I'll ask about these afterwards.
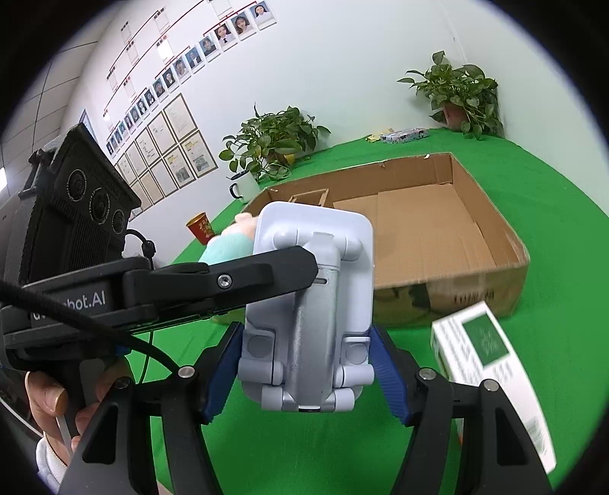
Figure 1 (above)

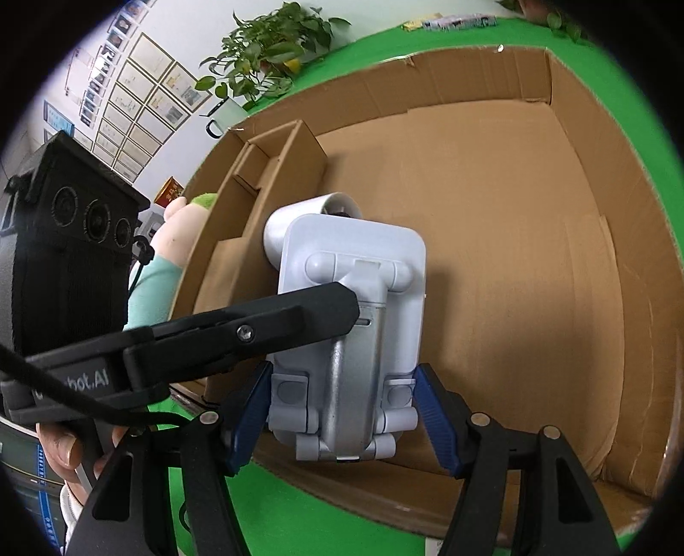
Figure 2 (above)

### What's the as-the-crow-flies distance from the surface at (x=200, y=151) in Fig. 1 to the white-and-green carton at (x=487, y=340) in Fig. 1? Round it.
1.75 m

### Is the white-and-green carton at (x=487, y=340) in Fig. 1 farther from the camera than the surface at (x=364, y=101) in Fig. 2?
no

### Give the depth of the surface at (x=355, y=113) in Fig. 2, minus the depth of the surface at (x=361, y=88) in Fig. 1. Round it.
-0.64 m

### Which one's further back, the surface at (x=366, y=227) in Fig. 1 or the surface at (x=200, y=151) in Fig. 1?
the surface at (x=200, y=151) in Fig. 1

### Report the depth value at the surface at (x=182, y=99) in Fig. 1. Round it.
1.12 m

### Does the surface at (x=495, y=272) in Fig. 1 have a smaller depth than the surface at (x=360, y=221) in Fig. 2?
no

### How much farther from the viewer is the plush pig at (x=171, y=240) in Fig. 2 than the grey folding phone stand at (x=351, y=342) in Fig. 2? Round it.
0.11 m

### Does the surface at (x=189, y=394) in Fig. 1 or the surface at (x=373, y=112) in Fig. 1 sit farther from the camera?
the surface at (x=373, y=112) in Fig. 1

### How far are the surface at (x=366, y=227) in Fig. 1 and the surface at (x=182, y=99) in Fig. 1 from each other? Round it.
1.71 m

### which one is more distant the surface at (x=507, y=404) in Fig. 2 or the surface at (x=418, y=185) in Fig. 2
the surface at (x=418, y=185) in Fig. 2

